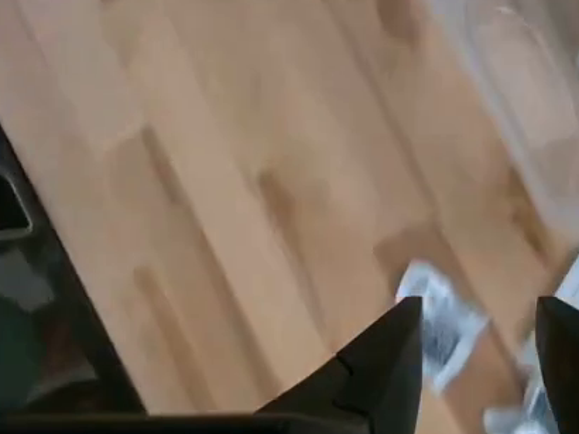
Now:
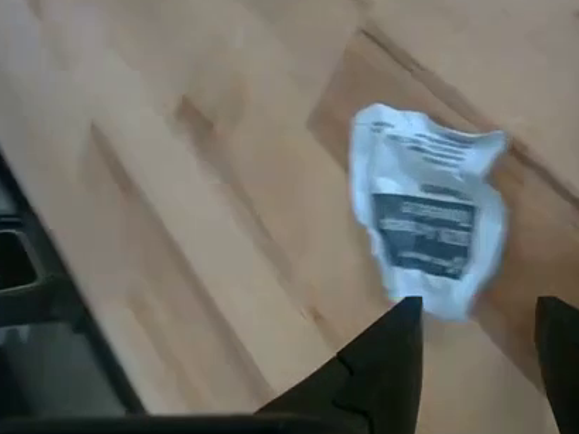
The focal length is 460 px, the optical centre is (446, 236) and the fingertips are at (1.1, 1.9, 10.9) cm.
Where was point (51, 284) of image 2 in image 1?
[39, 235]
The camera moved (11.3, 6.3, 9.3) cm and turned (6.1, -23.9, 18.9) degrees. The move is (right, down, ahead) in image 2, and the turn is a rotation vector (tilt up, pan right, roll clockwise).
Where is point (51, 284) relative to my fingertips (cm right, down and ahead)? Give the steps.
Same point in image 1: (39, 235)
Lens distortion: small
With the camera's turn undone = (39, 235) rotated by (-6.1, 23.9, -18.9) degrees = (317, 357)
Parallax in x = 317 - 51 = 266 px
Pixels from centre = 317 - 446 = -129 px
Depth = (focal length * move right - pixels from centre * move ahead) / parallax = (460 * 11.3 - (-129) * 9.3) / 266 = (5198 - (-1199.7)) / 266 = 6397.7 / 266 = 24.1 cm
Right of the camera: about -21.0 cm
Down from the camera: about 2.6 cm
From the fingertips = (right, down, depth) - fingertips = (-21.0, 2.6, 24.1) - (1.1, 1.9, 10.9) = (-22.1, 0.7, 13.2) cm
Would closing now pinch that exact spot? no
